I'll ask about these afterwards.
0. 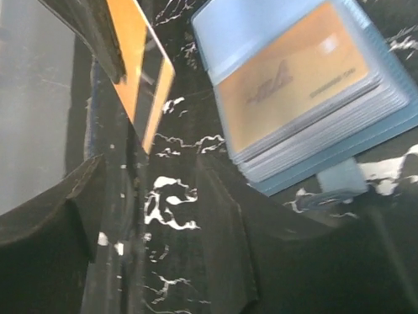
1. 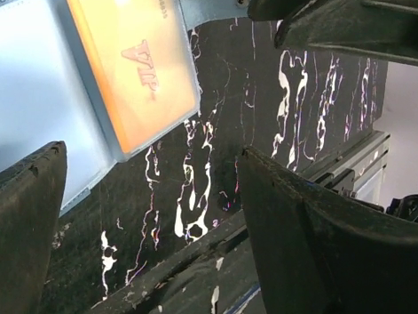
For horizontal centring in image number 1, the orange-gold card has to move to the right.
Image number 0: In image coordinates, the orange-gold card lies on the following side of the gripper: right.
